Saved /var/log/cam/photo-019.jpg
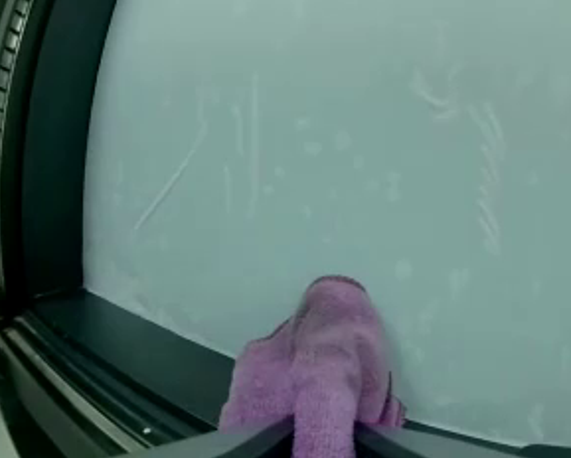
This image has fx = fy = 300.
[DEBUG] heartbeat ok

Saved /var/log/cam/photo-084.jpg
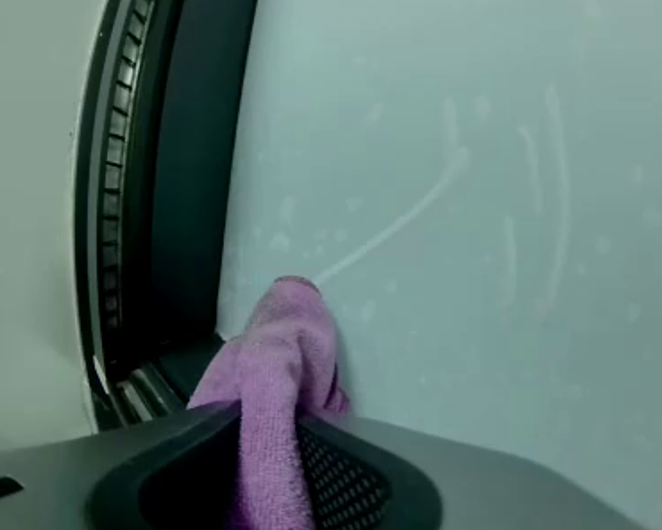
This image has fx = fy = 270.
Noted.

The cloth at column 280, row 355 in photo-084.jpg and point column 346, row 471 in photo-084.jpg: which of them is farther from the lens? The cloth at column 280, row 355 in photo-084.jpg
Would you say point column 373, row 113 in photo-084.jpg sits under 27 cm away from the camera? Yep
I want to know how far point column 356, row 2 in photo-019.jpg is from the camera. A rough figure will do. About 13 cm
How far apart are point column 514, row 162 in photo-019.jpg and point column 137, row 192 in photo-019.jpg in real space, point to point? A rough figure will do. About 23 cm
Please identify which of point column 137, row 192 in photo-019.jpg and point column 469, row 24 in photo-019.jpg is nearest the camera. Point column 469, row 24 in photo-019.jpg
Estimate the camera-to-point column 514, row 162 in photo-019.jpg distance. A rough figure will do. About 10 cm
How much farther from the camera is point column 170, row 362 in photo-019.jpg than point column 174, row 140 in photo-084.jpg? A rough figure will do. 4 cm
